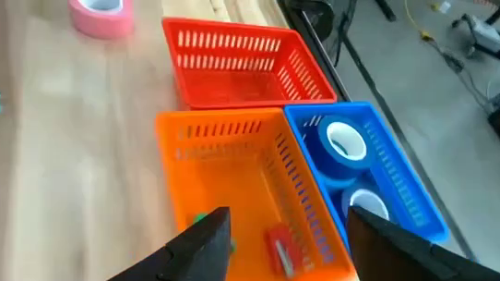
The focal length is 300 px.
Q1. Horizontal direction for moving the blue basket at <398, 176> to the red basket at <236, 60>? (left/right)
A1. left

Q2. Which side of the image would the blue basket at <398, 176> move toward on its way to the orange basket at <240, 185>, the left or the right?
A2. left

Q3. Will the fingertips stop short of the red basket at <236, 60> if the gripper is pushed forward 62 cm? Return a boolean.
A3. False

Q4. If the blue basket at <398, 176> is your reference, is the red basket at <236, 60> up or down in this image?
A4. up

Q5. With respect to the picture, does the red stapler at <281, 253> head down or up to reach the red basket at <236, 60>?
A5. up

